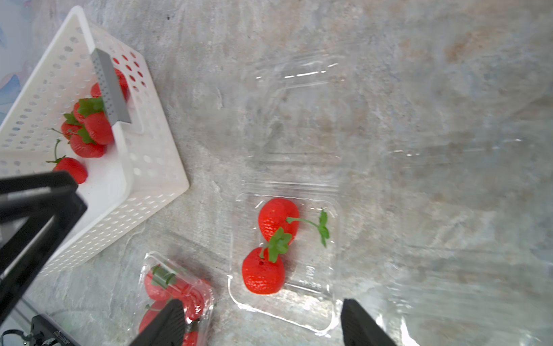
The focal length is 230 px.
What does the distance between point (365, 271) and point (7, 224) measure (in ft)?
0.76

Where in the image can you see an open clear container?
(321, 316)

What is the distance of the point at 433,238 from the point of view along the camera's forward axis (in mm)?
178

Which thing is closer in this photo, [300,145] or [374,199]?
[374,199]

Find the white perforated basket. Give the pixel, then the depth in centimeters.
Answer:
[153,161], 23.1 centimeters

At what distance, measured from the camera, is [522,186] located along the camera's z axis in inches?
6.35

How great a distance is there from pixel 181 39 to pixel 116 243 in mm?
282

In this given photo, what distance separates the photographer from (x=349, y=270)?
0.653 ft

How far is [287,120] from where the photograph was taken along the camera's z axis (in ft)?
0.75

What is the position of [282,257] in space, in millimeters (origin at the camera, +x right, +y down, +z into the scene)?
(5, 78, 223)

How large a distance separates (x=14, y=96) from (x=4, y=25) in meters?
0.13

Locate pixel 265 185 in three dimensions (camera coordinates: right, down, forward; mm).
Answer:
(-13, 12, 235)

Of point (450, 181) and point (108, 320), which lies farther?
point (108, 320)

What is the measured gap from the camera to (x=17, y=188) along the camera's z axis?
0.14 m

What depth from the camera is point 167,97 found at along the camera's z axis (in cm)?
29.5

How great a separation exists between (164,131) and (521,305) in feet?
1.14

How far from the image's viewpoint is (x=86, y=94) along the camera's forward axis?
0.32 meters

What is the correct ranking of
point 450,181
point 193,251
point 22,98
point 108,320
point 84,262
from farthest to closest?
point 84,262
point 108,320
point 22,98
point 193,251
point 450,181

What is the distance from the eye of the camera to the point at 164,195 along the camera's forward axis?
0.24m
